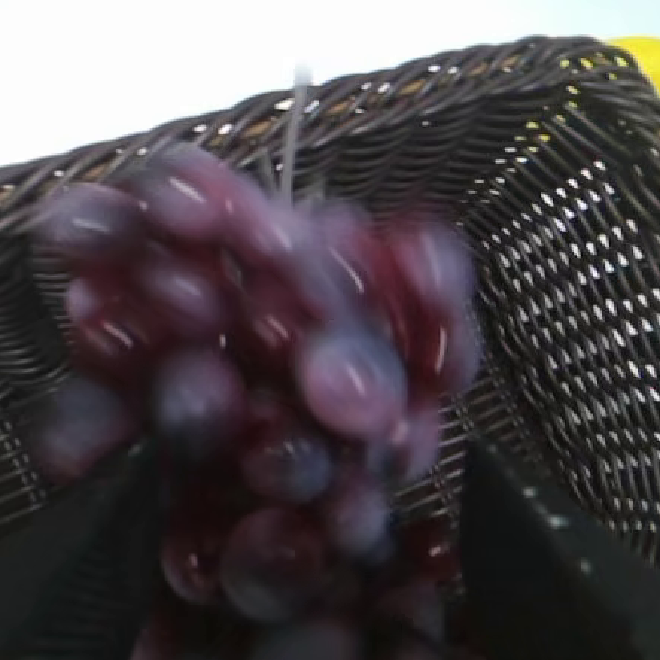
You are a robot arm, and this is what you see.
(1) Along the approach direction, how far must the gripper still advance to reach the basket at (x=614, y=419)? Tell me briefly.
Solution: About 11.8 centimeters, forward only.
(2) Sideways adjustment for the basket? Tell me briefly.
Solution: About 10.5 centimeters to the right.
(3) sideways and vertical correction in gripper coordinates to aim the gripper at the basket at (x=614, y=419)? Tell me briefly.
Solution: It's 10.5 centimeters to the right and 5.7 centimeters down.
